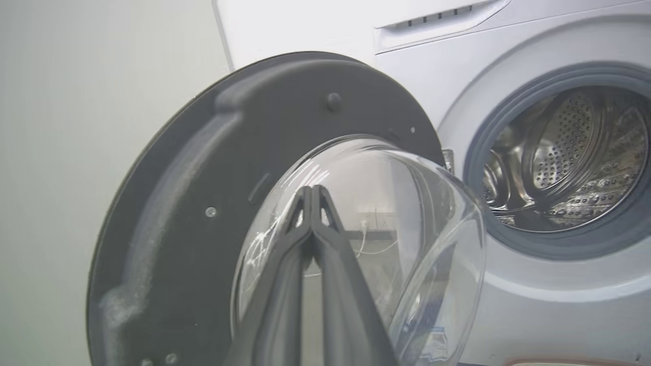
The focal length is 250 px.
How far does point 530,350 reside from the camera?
51.3 centimetres

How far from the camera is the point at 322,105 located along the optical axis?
9.29 inches

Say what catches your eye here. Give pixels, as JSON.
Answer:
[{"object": "bulging clear glass bowl", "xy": [407, 229]}]

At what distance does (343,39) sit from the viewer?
451 mm

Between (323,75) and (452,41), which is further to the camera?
(452,41)

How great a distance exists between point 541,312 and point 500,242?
173 millimetres

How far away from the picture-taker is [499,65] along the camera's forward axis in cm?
38.6

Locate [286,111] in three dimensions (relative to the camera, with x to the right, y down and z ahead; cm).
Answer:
(-3.0, -5.5, 21.0)

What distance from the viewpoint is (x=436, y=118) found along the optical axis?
427mm

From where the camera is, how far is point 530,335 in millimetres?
501

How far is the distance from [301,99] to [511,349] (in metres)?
0.700

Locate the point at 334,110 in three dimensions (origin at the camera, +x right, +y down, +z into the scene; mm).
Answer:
(11, -65, 244)

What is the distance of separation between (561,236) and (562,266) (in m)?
0.058

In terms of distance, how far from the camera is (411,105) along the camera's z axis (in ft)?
1.080

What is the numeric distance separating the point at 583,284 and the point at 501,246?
16.6cm

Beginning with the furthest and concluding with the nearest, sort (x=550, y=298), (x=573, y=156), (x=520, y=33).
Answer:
(x=573, y=156) → (x=550, y=298) → (x=520, y=33)

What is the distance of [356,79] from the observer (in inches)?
10.22

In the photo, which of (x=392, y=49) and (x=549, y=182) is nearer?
(x=392, y=49)
